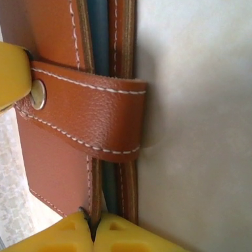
In which direction and by how much should the end effector translate sideways to align with the tiny round stud at [39, 94]? Write numbers in words.
Left two centimetres
Are my fingertips within 10 centimetres of the strap at [93, 117]? Return a boolean.
True
To get the tiny round stud at [39, 94] straight ahead of the gripper, up or down in its camera view?
Up
